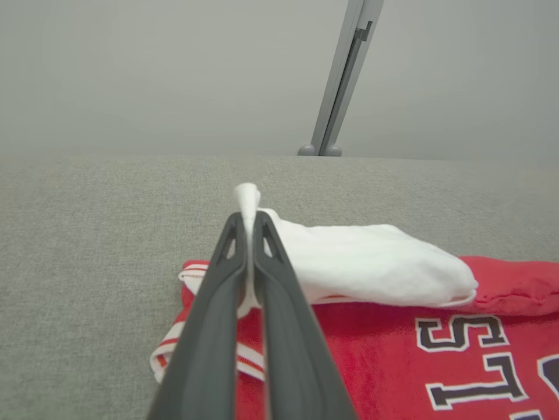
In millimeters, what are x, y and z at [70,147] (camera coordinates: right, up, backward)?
(-433, 129, -551)

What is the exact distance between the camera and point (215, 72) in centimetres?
52.4

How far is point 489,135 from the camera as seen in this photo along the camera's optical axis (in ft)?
2.503

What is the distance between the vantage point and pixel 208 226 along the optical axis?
0.233 meters

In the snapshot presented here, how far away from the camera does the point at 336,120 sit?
0.655 metres

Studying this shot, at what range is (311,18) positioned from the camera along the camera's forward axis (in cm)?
50.3

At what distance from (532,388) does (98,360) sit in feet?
0.803

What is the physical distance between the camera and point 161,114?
555mm

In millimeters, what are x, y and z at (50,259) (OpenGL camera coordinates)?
(-159, -35, -184)

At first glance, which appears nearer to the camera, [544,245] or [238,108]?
[544,245]

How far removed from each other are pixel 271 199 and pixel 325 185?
0.072m

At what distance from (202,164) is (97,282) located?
18.5 cm

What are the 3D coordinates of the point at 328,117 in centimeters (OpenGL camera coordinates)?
(10.9, 20.6, -64.1)

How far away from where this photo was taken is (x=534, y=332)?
19.9cm

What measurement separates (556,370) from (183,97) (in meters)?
0.603

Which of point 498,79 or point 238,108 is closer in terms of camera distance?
point 238,108

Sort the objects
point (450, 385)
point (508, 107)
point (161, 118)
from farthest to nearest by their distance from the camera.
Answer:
point (508, 107), point (161, 118), point (450, 385)

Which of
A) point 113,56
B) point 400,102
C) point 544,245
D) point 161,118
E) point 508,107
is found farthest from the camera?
point 508,107

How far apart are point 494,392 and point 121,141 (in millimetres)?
658

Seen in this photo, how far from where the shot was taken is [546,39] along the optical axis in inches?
24.30

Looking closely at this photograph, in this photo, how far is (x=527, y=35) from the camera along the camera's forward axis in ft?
1.977

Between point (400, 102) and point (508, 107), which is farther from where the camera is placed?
point (508, 107)

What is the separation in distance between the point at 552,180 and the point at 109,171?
60.6 centimetres
